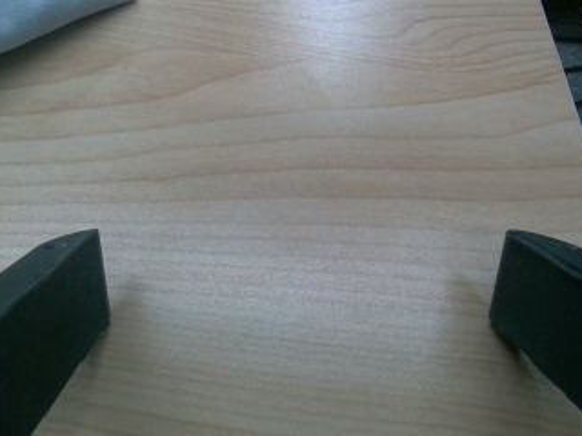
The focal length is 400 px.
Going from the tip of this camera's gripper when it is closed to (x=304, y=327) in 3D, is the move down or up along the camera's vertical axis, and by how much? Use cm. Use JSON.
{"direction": "down", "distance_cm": 2.0}

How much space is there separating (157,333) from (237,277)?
0.024m

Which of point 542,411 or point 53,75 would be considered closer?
point 542,411

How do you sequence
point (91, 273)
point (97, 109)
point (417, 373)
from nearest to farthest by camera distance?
1. point (91, 273)
2. point (417, 373)
3. point (97, 109)

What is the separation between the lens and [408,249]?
107mm

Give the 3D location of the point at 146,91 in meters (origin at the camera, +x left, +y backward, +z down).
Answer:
(0.048, -0.127, -0.042)

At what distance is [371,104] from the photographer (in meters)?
0.129

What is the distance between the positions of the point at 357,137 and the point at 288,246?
42 mm

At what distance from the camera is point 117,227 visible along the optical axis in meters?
0.105

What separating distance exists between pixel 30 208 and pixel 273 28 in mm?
101

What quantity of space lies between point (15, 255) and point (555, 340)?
123mm

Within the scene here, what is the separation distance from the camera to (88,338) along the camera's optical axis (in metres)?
0.072

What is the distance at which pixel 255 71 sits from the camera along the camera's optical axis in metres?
0.133

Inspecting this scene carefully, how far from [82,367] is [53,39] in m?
0.117

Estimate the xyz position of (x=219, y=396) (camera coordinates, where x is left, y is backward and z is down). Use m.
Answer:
(0.016, -0.088, 0.040)

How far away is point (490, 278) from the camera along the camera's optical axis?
0.344 feet

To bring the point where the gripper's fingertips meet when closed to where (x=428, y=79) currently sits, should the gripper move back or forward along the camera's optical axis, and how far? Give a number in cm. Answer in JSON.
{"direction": "forward", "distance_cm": 2.3}

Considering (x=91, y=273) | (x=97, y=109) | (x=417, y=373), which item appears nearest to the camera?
(x=91, y=273)

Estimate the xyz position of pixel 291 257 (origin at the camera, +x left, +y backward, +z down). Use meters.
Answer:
(0.000, -0.104, 0.010)

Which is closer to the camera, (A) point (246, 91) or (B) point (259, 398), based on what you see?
(B) point (259, 398)

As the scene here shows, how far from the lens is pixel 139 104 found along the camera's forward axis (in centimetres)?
12.4

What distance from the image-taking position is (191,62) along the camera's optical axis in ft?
0.438

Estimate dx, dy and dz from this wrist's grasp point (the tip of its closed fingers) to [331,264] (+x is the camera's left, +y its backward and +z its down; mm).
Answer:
(-9, 9, 6)

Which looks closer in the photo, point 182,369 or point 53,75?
point 182,369

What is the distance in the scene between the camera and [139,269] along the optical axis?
10.0cm

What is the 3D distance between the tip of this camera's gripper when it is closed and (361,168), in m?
0.029
